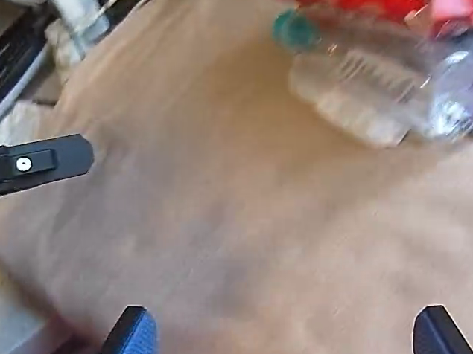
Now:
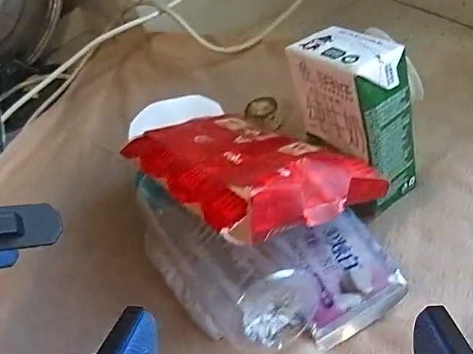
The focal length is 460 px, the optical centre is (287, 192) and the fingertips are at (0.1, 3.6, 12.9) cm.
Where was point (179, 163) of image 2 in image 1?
out of view
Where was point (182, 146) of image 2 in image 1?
out of view
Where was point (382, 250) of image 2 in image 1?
out of view
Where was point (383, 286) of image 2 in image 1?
out of view
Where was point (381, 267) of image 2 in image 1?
out of view
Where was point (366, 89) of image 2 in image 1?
out of view
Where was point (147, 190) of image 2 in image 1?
[291, 29]
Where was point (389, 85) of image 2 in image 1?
out of view
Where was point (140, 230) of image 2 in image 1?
[281, 71]
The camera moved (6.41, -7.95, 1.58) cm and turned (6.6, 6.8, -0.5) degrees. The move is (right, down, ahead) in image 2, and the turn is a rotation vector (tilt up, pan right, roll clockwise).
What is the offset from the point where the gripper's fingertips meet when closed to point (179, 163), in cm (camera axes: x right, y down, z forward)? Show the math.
In image 1: out of view, so can't triangulate
Depth by eye ≈ 25.4 cm
Right of the camera = (x − centre x) × depth ÷ focal length = (179 − 287) × 25.4 ÷ 460 = -6.0 cm
Down from the camera = (y − centre y) × depth ÷ focal length = (163 − 192) × 25.4 ÷ 460 = -1.6 cm
Offset = (right, down, depth) − fingertips = (-6.0, -1.6, 25.4) − (0.1, 3.6, 12.9) = (-6.1, -5.2, 12.5) cm
Is that point where the fingertips would close? no
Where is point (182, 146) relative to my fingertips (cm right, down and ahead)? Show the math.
In image 1: out of view, so can't triangulate
Depth by eye ≈ 27.1 cm
Right of the camera = (x − centre x) × depth ÷ focal length = (182 − 287) × 27.1 ÷ 460 = -6.2 cm
Down from the camera = (y − centre y) × depth ÷ focal length = (146 − 192) × 27.1 ÷ 460 = -2.7 cm
Offset = (right, down, depth) − fingertips = (-6.2, -2.7, 27.1) − (0.1, 3.6, 12.9) = (-6.3, -6.3, 14.2) cm
Is that point where the fingertips would close? no
